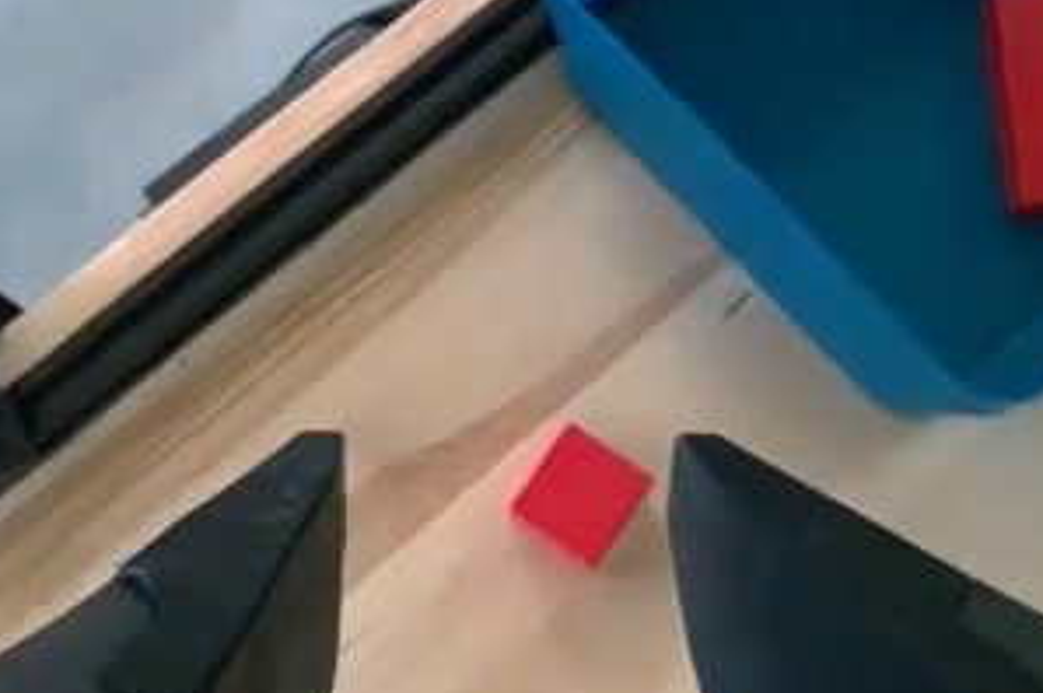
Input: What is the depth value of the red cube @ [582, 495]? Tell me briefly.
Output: Along the camera's viewing axis, the red cube @ [582, 495] is 31.6 cm out.
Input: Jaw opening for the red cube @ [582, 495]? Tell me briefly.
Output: The breadth of the red cube @ [582, 495] is about 2.9 cm.
